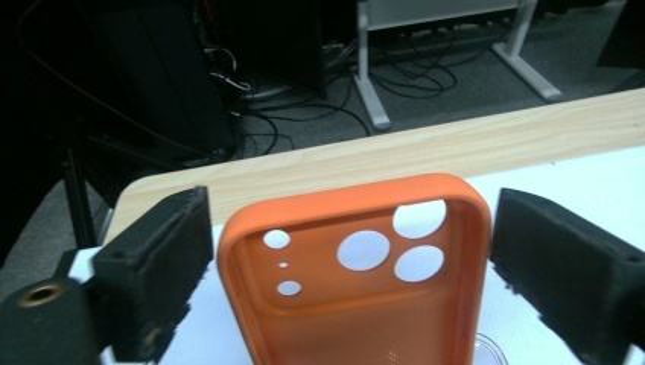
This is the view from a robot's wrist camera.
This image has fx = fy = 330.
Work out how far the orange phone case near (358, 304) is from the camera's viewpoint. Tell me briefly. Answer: 0.101 m.
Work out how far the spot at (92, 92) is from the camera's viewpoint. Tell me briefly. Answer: 0.986 m.
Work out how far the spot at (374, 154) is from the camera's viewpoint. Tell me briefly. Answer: 0.342 m.
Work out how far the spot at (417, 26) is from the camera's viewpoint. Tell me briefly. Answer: 1.818 m.
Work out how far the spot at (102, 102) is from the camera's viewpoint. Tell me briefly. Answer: 1.012 m.
